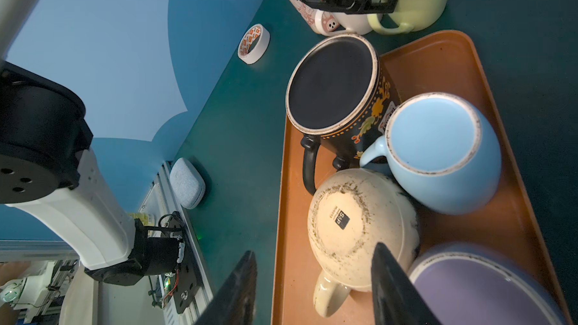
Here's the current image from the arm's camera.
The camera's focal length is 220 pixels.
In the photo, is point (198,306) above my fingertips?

No.

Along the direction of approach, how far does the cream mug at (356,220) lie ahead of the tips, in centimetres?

Something like 6.3 cm.

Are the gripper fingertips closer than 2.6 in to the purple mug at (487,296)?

No.

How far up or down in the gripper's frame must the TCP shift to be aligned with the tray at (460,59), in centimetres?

The TCP, moving up or down in the end effector's frame to center on the tray at (460,59), needs to go 4.8 cm up.

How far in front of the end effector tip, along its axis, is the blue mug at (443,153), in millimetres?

57 mm.

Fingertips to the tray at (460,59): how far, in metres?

Around 0.272 m, I'd say.

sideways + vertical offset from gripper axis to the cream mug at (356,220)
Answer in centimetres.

To line the gripper up with the cream mug at (356,220) in its own frame, it should move 4.4 cm to the right and 4.6 cm down.

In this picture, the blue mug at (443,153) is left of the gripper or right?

Right!

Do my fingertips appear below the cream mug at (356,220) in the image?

Yes.

